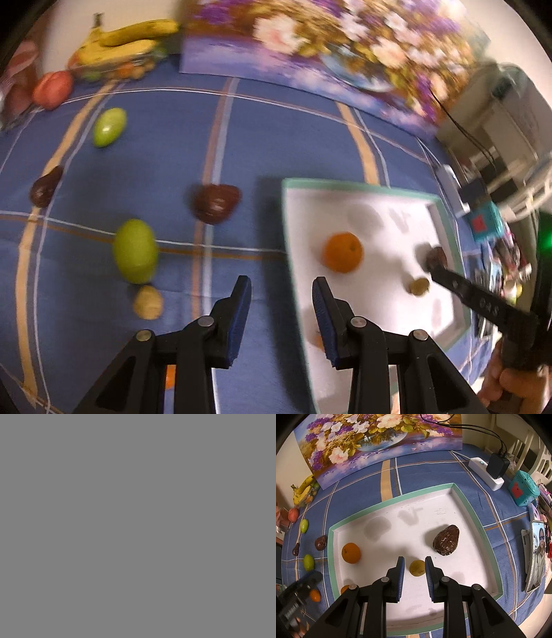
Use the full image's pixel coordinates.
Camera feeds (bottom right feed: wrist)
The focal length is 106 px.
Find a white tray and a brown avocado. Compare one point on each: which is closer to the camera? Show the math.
White tray: at (459, 491), depth: about 17.7 cm
Brown avocado: at (447, 540), depth: about 14.3 cm
Depths: 14.3 < 17.7
Answer: brown avocado
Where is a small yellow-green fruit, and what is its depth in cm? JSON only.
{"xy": [417, 568], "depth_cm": 14.4}
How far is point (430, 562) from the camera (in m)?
0.100
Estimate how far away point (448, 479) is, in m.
0.221
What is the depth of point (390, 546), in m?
0.182
